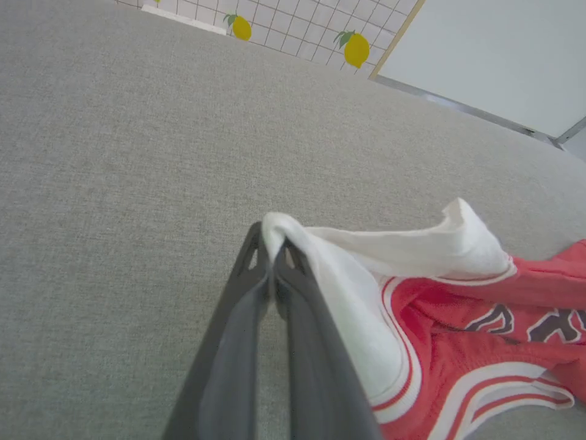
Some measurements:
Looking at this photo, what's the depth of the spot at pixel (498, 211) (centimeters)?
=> 35.2
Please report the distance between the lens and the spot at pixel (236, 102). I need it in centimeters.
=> 27.4
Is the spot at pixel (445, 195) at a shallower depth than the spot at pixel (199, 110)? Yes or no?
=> no
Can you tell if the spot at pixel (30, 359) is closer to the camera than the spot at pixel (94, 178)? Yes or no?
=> yes
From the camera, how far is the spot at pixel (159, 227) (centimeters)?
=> 18.1
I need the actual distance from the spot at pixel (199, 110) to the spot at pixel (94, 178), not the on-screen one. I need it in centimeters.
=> 10.6
